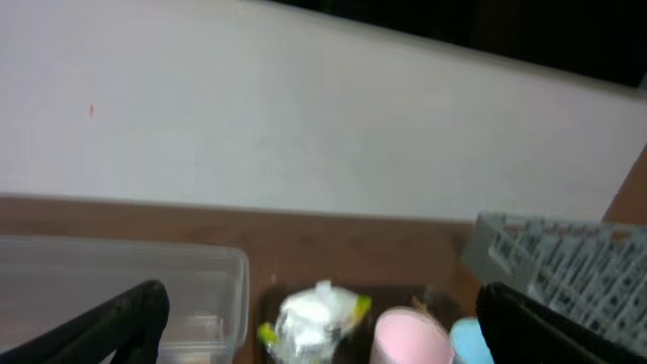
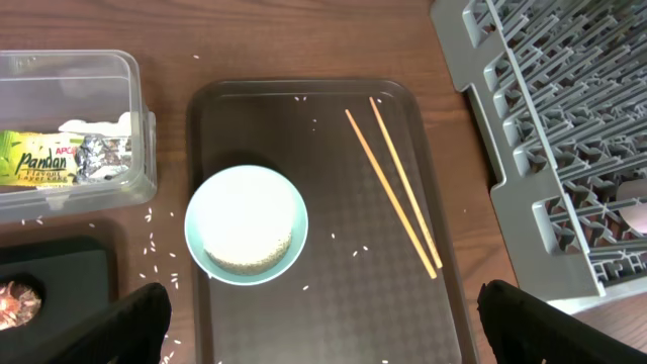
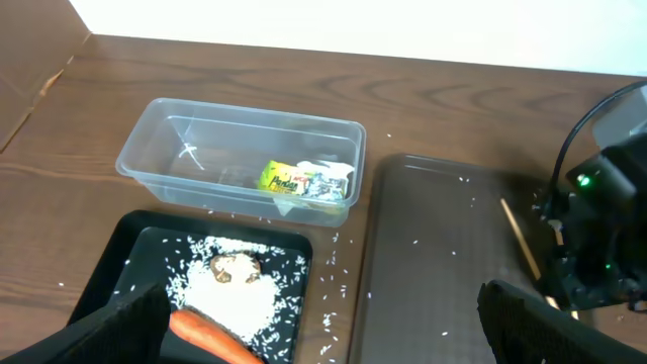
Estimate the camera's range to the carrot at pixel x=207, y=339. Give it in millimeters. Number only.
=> 390
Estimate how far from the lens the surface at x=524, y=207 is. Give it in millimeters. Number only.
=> 500
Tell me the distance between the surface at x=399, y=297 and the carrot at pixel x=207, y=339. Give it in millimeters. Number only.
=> 246
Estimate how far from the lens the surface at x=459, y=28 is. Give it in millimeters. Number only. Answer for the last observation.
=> 608
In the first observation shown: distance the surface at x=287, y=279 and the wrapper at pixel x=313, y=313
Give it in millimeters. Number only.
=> 100
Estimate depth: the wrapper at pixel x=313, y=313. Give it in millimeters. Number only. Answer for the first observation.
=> 407
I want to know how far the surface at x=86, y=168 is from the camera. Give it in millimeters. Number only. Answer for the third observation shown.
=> 532
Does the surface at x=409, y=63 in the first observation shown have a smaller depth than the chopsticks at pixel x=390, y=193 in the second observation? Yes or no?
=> No
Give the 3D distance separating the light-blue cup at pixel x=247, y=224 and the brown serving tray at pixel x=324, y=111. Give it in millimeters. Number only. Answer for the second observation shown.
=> 178
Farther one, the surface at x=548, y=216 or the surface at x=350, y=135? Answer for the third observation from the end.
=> surface at x=548, y=216
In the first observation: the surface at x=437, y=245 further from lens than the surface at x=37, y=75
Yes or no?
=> Yes
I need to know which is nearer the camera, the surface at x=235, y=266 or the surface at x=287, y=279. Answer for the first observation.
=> surface at x=235, y=266
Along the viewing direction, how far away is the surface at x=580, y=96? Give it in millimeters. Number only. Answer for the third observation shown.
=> 622
